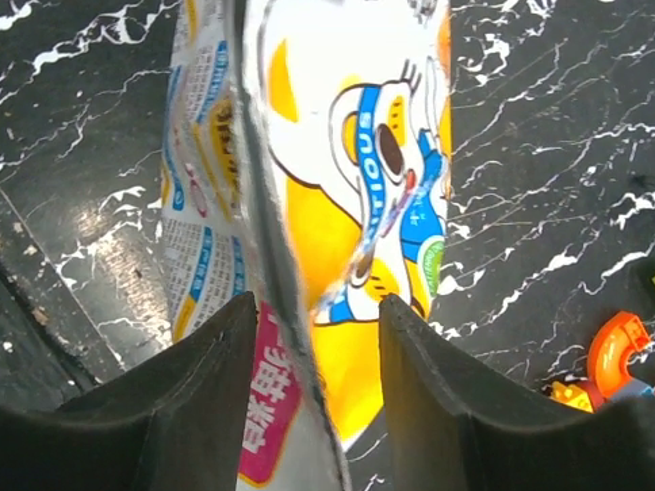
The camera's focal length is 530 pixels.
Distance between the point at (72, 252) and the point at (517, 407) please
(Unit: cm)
37.5 centimetres
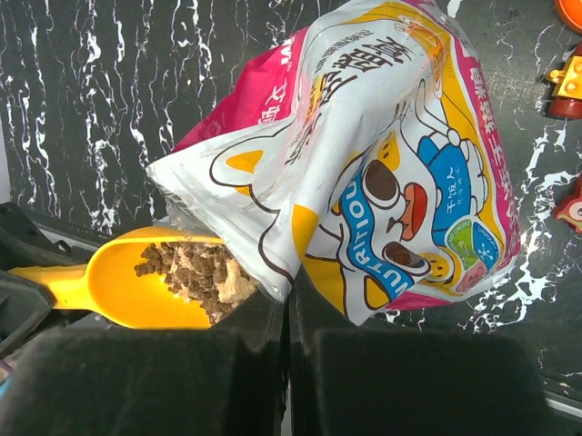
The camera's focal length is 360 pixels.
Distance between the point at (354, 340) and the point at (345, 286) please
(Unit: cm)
12.1 centimetres
